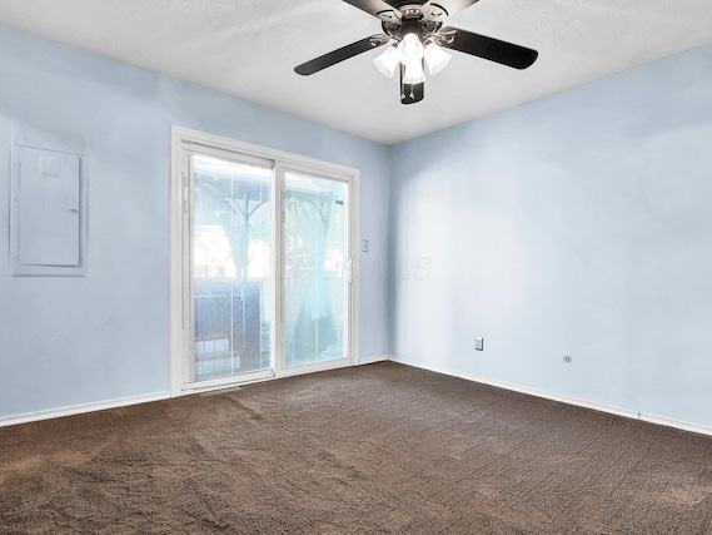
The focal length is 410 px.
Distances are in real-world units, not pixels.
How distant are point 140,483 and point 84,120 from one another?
7.76 feet

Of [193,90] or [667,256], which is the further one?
[193,90]

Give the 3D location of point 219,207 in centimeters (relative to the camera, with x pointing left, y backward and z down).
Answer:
(117, -346, -51)

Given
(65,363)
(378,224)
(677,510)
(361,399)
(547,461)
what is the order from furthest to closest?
1. (378,224)
2. (361,399)
3. (65,363)
4. (547,461)
5. (677,510)

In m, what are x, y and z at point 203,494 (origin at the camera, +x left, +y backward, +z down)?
(0.69, -1.82, 1.02)

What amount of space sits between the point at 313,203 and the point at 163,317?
5.92 feet

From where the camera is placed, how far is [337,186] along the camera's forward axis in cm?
438

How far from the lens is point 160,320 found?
3.09 m

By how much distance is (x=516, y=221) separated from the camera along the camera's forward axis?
3.59 m

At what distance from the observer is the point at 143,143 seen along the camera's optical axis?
303cm

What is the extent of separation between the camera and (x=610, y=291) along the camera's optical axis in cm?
302

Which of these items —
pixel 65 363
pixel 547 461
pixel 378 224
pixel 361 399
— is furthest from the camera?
pixel 378 224

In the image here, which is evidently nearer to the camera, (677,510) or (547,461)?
(677,510)

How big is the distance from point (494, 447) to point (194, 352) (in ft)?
7.70

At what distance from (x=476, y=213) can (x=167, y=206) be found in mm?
2725

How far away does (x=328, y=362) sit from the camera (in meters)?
4.23

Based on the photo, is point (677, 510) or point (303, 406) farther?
point (303, 406)

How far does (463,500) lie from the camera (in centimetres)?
180

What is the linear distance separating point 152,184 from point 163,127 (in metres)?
0.46

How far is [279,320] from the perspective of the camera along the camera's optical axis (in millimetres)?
3797

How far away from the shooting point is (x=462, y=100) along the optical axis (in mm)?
3505

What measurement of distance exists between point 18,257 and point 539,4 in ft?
11.3

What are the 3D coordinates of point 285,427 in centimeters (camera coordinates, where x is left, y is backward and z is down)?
(45, -261, 103)
